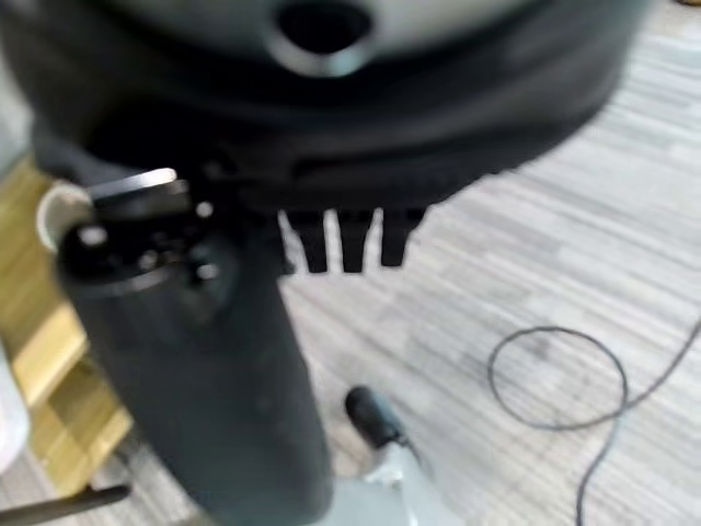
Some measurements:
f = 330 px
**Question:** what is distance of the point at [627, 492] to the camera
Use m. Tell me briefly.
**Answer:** 0.428 metres from the camera.

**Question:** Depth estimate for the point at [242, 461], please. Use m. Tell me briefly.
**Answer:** 0.072 metres, roughly.

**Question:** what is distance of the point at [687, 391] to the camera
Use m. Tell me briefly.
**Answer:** It's about 0.446 metres away.

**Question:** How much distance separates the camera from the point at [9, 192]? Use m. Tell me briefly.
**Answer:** Somewhere near 0.447 metres.

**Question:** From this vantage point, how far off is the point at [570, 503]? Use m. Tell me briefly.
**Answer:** That's 0.441 metres.

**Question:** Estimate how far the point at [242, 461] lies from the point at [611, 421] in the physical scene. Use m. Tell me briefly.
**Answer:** Roughly 0.578 metres.

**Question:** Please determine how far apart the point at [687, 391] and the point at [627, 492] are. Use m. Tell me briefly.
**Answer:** Best guess: 0.163 metres.

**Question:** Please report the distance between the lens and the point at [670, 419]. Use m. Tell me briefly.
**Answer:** Close to 0.441 metres.

